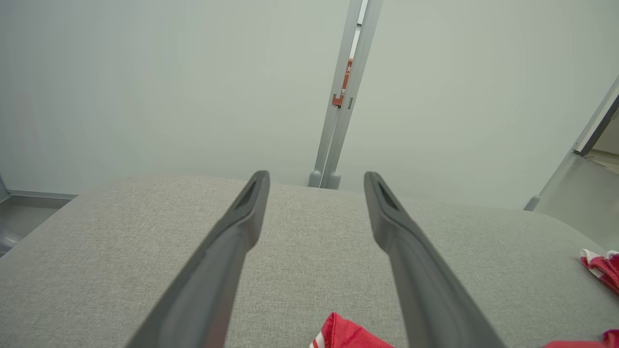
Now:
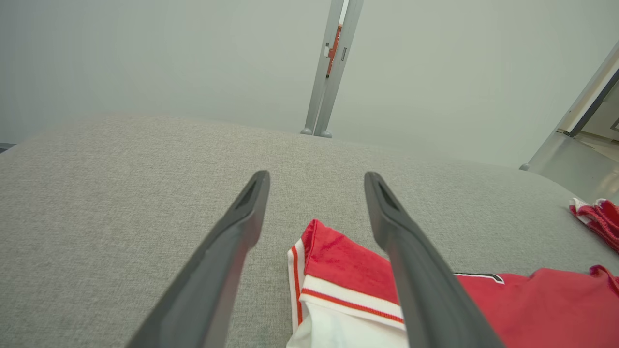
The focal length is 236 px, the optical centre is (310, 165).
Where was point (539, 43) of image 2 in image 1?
[540, 82]
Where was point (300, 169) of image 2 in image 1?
[314, 237]
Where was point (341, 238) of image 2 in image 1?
[359, 330]
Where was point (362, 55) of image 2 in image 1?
[367, 103]
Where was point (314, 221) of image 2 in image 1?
[333, 315]
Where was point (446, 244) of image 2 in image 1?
hidden
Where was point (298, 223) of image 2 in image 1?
[316, 303]
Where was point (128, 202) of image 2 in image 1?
[159, 288]
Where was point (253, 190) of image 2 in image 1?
on the gripper
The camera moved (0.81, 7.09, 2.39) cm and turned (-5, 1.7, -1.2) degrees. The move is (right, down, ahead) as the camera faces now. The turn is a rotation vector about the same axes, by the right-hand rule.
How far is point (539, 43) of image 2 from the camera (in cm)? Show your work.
Same point in image 1: (540, 82)
Lens distortion: too large to triangulate
Depth by eye ≈ 72.8 cm
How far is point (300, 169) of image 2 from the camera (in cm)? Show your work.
Same point in image 1: (314, 237)
Lens distortion: small
With the camera's turn undone = (314, 237) rotated by (5, -1.7, 1.2) degrees = (306, 215)
Disparity in y = 215 - 169 = 46 px
Pixels from centre = 215 - 165 = 50 px
Depth = (focal length * move down - pixels from centre * move ahead) / disparity = (236 * 7.09 - 50 * 2.39) / 46 = (1673.24 - 119.5) / 46 = 1553.74 / 46 = 33.8 cm
